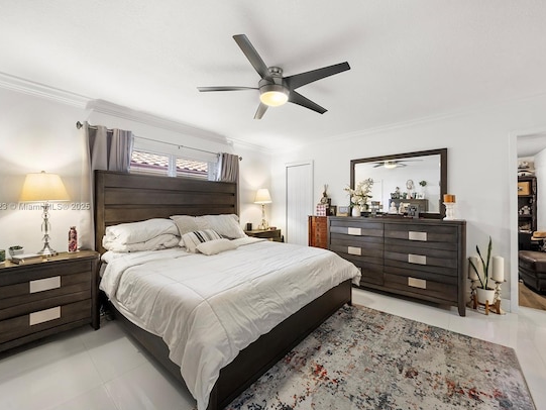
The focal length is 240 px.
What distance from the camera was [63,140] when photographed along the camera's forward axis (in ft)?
9.26

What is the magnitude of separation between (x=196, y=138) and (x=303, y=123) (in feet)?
5.81

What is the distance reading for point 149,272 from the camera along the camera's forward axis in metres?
2.12

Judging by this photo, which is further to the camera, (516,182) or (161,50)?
(516,182)

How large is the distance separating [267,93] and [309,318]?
2.07m

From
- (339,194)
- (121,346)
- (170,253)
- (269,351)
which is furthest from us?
(339,194)

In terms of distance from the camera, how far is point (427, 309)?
2.90m

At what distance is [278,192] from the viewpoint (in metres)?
5.25

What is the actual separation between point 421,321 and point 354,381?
1.36 m

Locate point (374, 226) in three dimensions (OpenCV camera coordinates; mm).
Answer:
(1440, 306, 3330)

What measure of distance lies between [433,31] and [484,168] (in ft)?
6.95

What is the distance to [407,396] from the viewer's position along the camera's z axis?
1.57 metres

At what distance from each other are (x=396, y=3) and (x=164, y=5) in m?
1.43

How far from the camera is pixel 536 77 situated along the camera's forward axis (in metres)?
2.24

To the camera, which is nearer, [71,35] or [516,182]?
[71,35]

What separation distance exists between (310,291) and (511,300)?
262 centimetres

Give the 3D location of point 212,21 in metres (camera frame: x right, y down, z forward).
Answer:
(-0.40, -1.24, 1.67)

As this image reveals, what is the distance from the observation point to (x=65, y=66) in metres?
2.26

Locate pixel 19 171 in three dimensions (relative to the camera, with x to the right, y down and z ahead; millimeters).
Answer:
(-2552, -340, 2575)

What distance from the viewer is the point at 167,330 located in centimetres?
160

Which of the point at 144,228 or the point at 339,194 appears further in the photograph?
the point at 339,194

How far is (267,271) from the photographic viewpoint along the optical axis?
2.05m

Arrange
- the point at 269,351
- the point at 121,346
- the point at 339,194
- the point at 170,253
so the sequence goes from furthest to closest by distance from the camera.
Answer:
the point at 339,194, the point at 170,253, the point at 121,346, the point at 269,351
